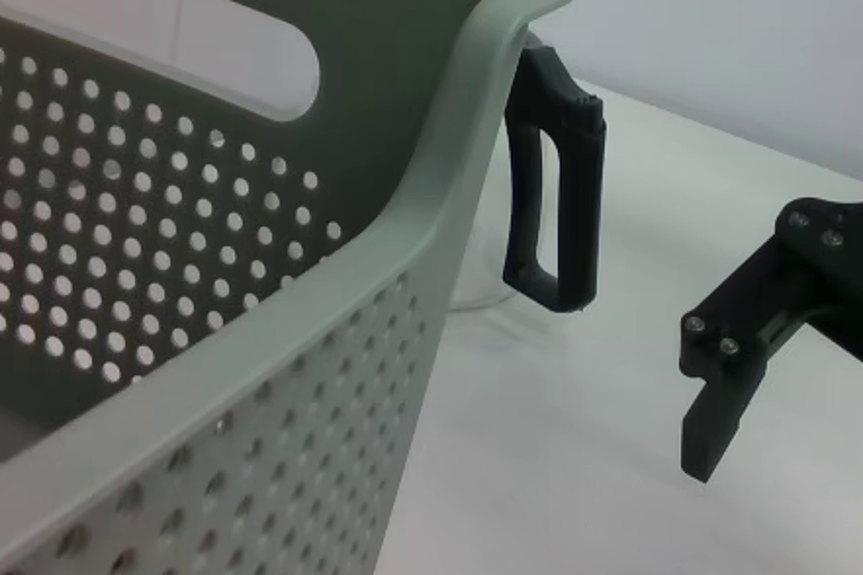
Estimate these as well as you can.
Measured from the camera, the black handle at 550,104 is 46.9 cm away.
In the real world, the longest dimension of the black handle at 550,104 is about 10.7 cm.
